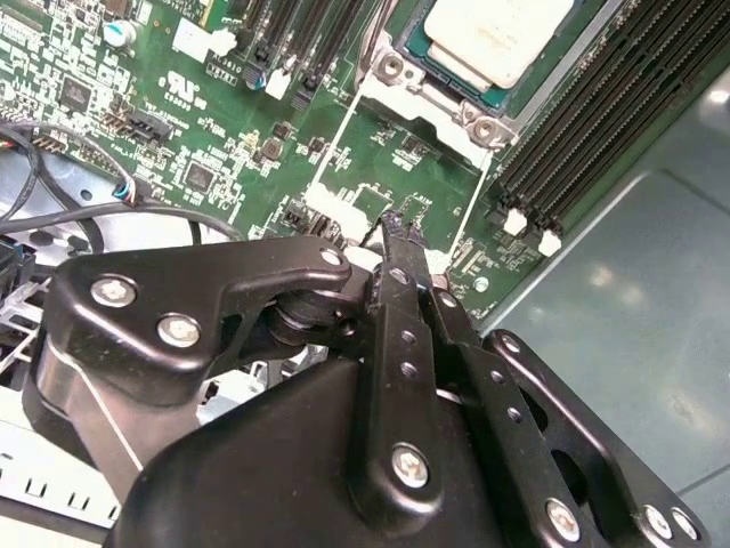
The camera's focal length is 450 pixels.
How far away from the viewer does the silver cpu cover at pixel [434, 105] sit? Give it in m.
I'd estimate 0.180 m.
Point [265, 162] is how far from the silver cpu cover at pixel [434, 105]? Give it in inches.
They're about 3.1 in apart.
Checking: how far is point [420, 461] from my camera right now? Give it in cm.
The depth is 6.4 cm.
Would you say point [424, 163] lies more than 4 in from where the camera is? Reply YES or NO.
YES
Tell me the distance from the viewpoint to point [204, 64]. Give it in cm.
It's roughly 18.1 cm from the lens.
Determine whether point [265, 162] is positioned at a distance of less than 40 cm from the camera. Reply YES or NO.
YES
